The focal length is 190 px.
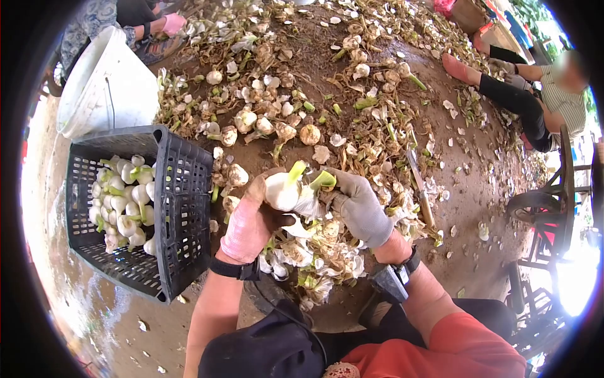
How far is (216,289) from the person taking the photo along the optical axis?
0.728 feet

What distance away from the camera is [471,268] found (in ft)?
1.886

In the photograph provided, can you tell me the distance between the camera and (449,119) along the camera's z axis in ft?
1.880

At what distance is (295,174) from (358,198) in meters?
0.090

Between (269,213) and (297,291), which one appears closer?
(269,213)

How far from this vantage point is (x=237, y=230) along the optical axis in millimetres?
230

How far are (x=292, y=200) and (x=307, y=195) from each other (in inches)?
0.83

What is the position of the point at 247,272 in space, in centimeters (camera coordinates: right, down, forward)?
(-10.1, 13.2, 26.5)

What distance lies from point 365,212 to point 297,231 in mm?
181

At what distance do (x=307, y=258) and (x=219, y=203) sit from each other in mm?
252

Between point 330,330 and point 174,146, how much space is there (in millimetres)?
621

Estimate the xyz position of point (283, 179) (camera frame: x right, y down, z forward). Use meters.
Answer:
(-0.040, -0.009, 0.259)

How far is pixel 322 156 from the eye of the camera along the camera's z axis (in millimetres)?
476

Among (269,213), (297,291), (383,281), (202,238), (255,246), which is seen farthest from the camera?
(297,291)

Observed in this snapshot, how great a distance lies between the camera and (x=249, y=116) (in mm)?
424

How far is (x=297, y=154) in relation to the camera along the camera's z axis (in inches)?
18.73

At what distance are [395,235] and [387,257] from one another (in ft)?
0.132

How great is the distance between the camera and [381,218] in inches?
9.82

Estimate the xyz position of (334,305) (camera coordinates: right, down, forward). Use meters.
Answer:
(0.062, 0.343, 0.477)

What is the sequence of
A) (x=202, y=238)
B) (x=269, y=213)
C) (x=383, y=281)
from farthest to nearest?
1. (x=202, y=238)
2. (x=269, y=213)
3. (x=383, y=281)

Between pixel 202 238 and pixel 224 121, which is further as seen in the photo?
pixel 224 121

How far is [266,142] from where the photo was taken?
1.522ft
